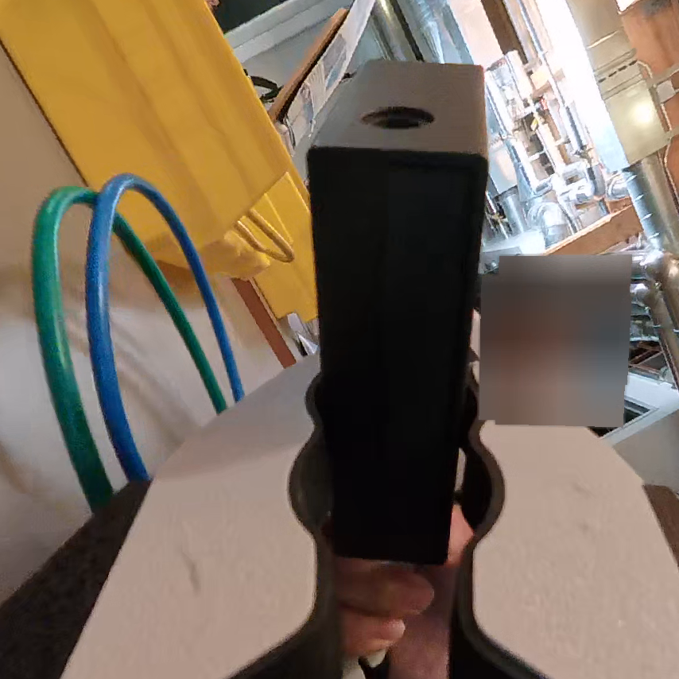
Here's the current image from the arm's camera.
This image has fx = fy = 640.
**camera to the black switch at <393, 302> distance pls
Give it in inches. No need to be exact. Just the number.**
4

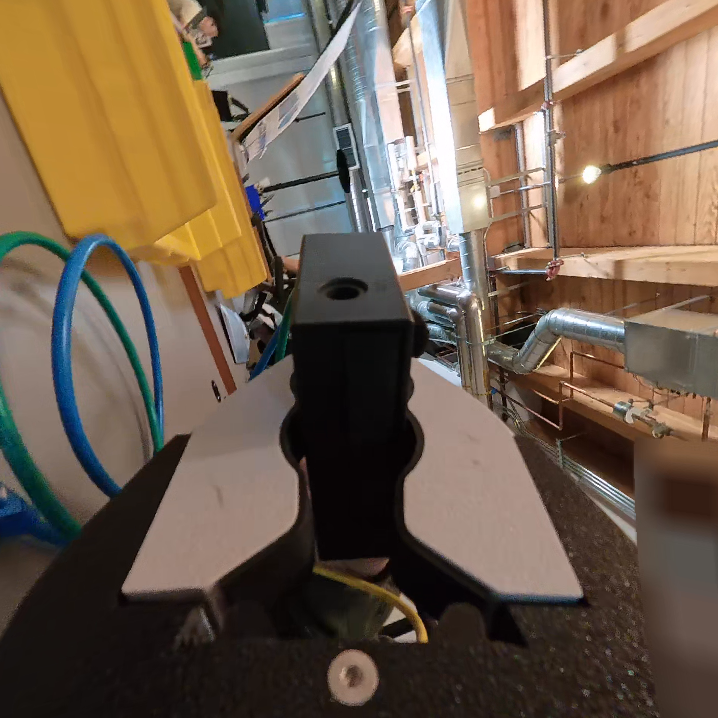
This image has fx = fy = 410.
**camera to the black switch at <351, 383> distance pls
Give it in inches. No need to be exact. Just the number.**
4

